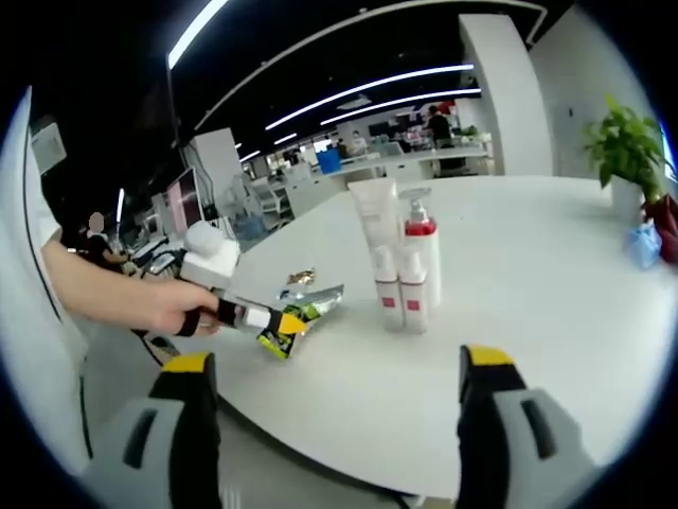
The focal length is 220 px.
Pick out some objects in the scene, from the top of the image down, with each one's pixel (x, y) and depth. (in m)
1. computer monitor: [377, 129], 4.622 m
2. office chair: [390, 148], 3.331 m
3. blue storage box: [329, 161], 3.009 m
4. computer monitor: [183, 196], 0.704 m
5. white squeeze tube: [376, 200], 0.263 m
6. office chair: [272, 207], 3.612 m
7. white squeeze tube: [386, 273], 0.244 m
8. gold candy wrapper: [306, 277], 0.487 m
9. gold candy wrapper: [310, 306], 0.322 m

